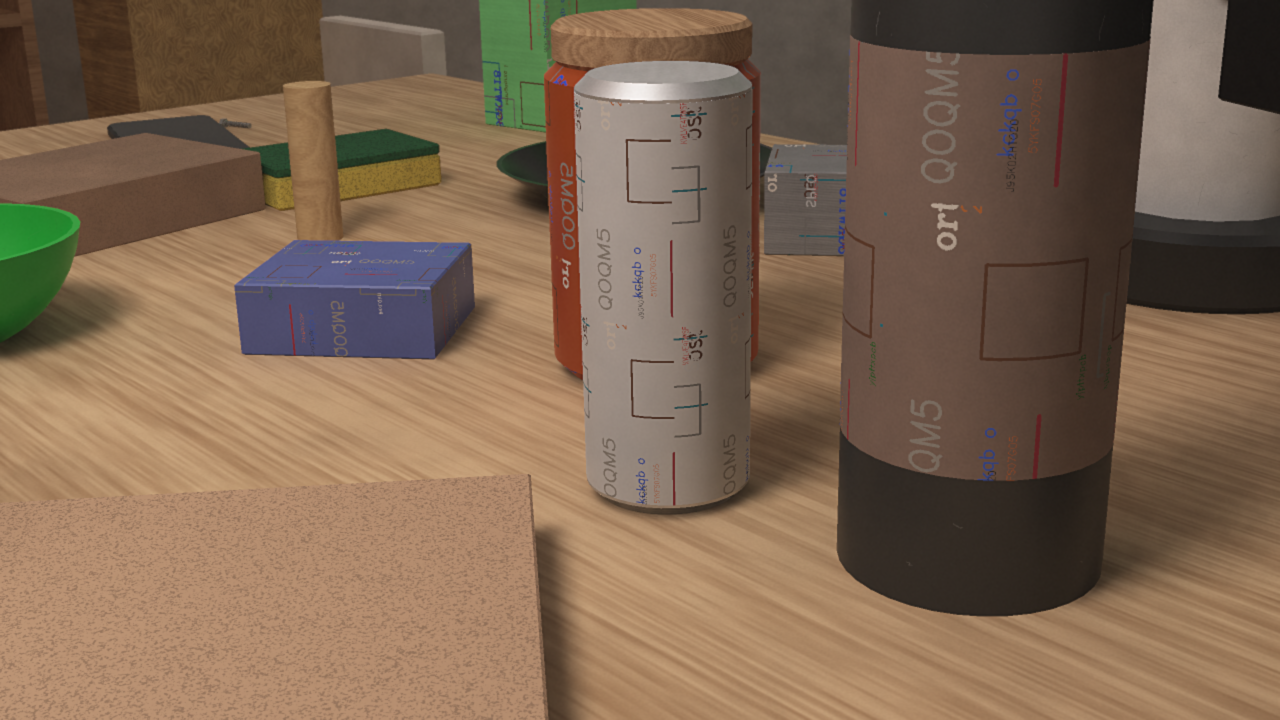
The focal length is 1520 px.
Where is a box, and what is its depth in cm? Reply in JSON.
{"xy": [356, 299], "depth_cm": 61.4}
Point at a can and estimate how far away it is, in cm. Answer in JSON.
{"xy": [665, 281], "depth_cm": 44.6}
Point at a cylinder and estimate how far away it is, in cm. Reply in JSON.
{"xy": [313, 160], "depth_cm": 78.3}
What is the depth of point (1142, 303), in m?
0.666
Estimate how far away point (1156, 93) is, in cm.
66.6
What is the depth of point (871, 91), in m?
0.386
